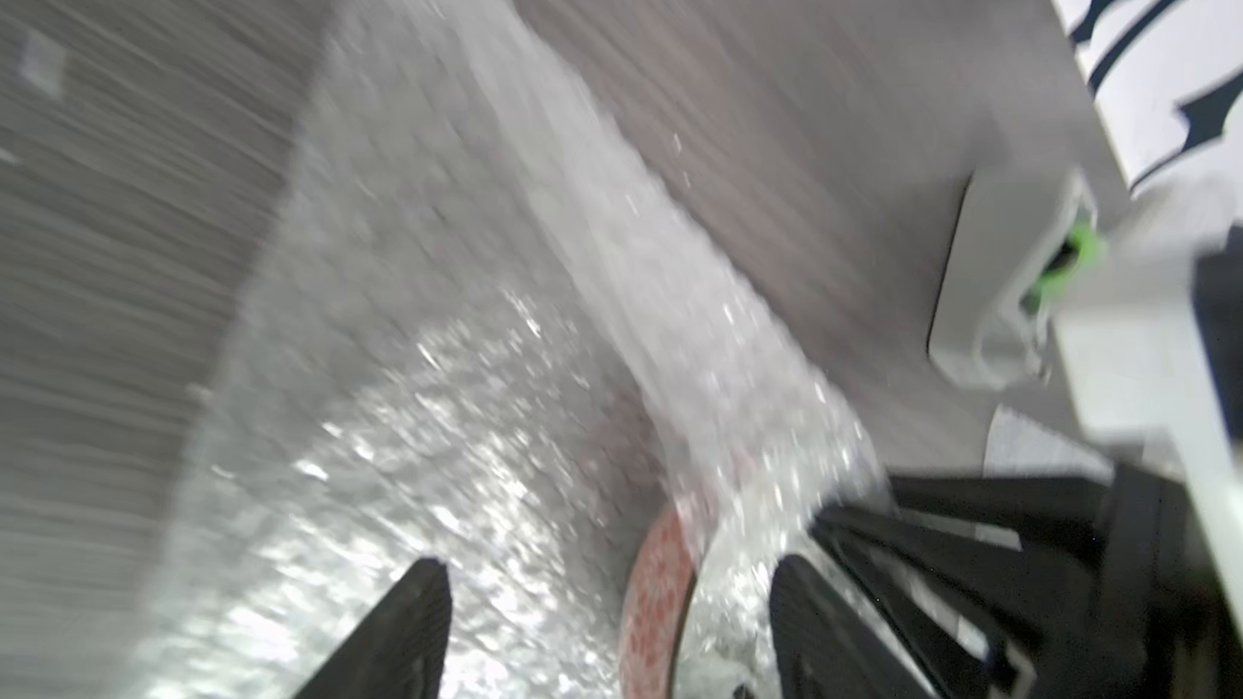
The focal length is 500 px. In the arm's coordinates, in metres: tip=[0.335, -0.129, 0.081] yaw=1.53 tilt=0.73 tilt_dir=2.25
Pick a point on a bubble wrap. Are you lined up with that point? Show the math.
Bubble wrap: at (490, 281)
Where the gripper would land, going straight down: (480, 489)
Gap right in the picture: about 0.003 m
Gap up in the picture: about 0.056 m
Picture right, in the arm's axes = (cos(yaw), sin(yaw)) = (cos(1.53), sin(1.53)) = (0.041, 0.999)
Picture up, in the arm's axes = (-sin(yaw), cos(yaw)) = (-0.999, 0.041)
Move = gap right * picture right + gap up * picture up = 0.003 * (0.041, 0.999) + 0.056 * (-0.999, 0.041) = (-0.056, 0.005) m
Target = tip + move = (0.335, -0.129) + (-0.056, 0.005) = (0.279, -0.124) m
Length of the move = sqrt((-0.056)^2 + 0.005^2) = 0.056 m
Lined up (within 0.02 m)? 0.056 >= 0.02, so no
